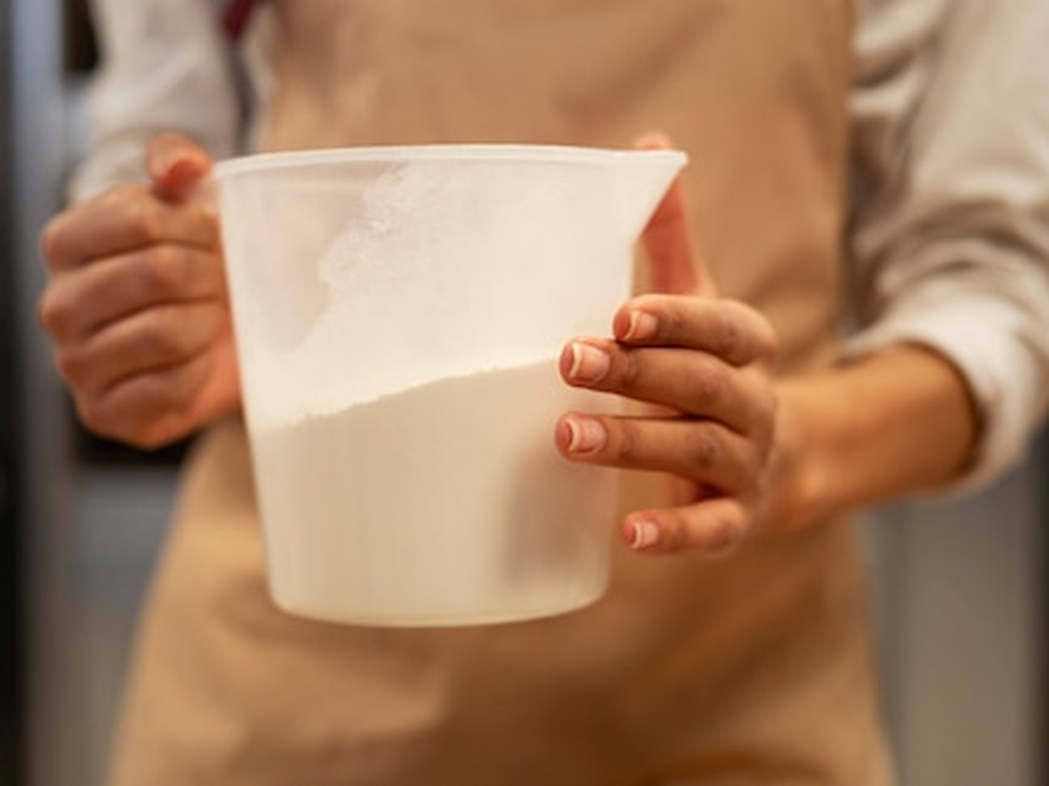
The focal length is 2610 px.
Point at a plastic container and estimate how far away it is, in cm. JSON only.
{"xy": [429, 371], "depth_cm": 83.5}
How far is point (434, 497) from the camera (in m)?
0.845
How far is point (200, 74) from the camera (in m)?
1.209
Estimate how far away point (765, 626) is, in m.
1.146
